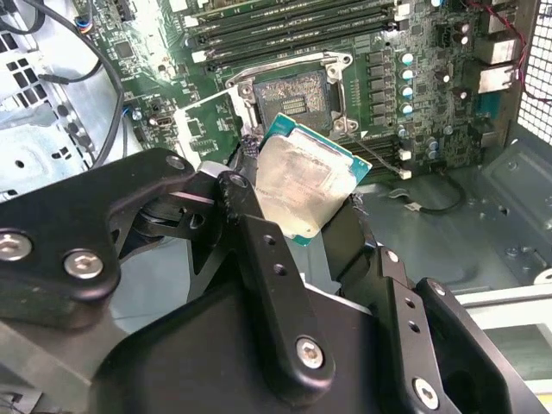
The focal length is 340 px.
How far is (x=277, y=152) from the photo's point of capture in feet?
0.446

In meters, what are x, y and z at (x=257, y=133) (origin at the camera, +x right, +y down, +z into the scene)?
(-0.015, -0.063, 0.299)

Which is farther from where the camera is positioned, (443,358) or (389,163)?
(389,163)

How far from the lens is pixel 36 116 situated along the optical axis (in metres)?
0.225

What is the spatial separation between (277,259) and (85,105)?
0.983ft

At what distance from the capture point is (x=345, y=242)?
0.136 meters

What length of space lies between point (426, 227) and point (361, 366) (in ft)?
0.741

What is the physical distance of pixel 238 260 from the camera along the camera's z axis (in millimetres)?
84

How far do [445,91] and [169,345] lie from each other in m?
0.296

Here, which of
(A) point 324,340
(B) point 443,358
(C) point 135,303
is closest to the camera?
(A) point 324,340

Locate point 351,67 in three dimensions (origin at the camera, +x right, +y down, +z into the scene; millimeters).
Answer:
(61, -109, 269)

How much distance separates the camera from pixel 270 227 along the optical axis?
9.3 centimetres

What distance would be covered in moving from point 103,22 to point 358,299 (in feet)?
0.888

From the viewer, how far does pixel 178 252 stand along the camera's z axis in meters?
0.313

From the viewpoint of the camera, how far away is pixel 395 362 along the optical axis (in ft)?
0.235

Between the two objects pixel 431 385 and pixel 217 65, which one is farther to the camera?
pixel 217 65

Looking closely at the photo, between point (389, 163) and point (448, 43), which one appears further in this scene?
point (389, 163)

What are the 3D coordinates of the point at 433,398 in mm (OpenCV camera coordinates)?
(31, 38, 66)

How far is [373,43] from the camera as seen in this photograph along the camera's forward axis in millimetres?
259

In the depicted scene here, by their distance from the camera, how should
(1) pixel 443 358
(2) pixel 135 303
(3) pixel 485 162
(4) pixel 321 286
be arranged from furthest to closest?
1. (3) pixel 485 162
2. (2) pixel 135 303
3. (4) pixel 321 286
4. (1) pixel 443 358

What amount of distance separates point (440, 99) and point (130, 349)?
0.986 feet

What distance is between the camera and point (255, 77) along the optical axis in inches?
10.77

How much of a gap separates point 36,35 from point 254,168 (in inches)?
10.50
